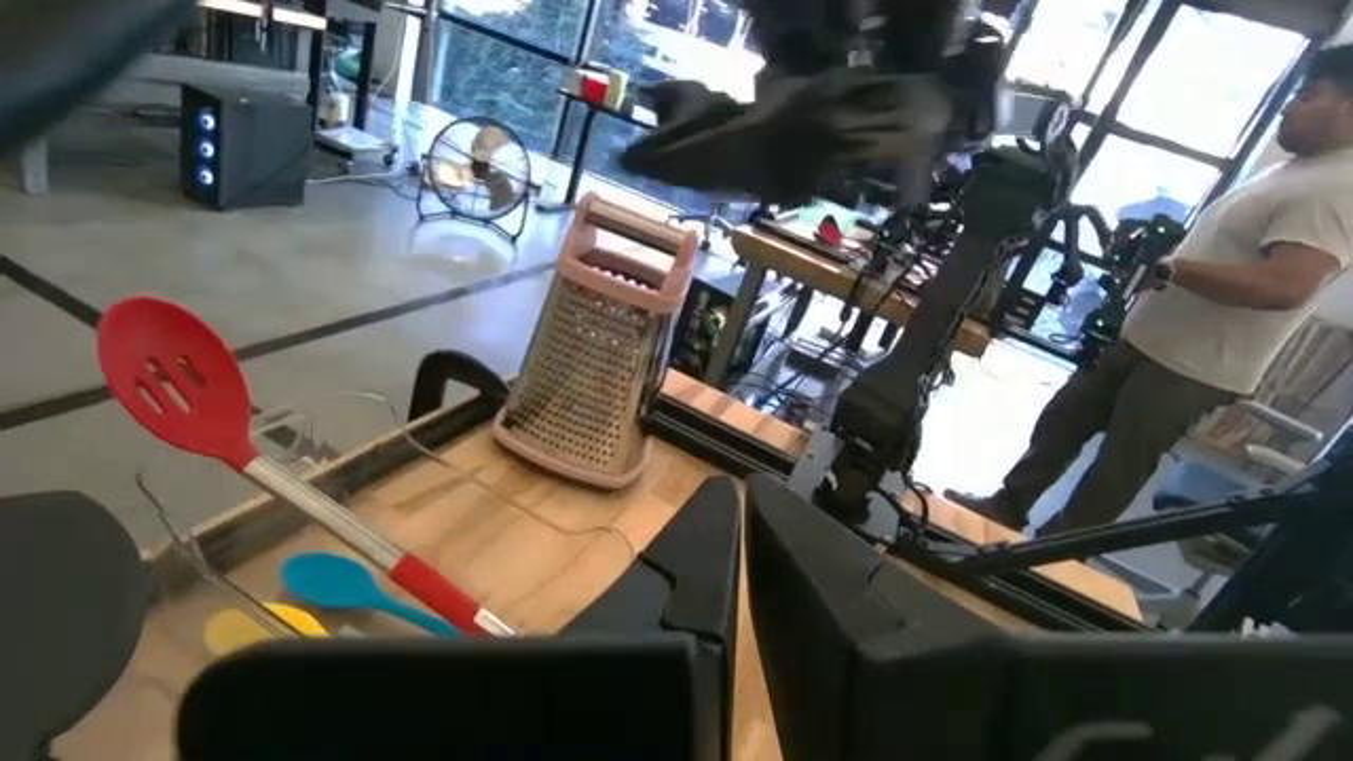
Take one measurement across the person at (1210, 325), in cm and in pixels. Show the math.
Actual size ≈ 31.3 cm
Edges: (1162, 284), (1265, 371)
Size in pixels = √((1265 - 1162)² + (371 - 284)²) = 135 px
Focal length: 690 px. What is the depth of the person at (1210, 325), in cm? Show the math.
Distance from the camera = focal length × actual size / size in pixels = 690 × 31.3 / 135 = 160.0 cm
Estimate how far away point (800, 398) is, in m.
2.861
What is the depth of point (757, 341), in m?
2.855
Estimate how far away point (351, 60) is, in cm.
388.6
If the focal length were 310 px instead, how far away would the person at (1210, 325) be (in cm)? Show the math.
Distance from the camera = focal length × actual size / size in pixels = 310 × 31.3 / 135 = 71.9 cm
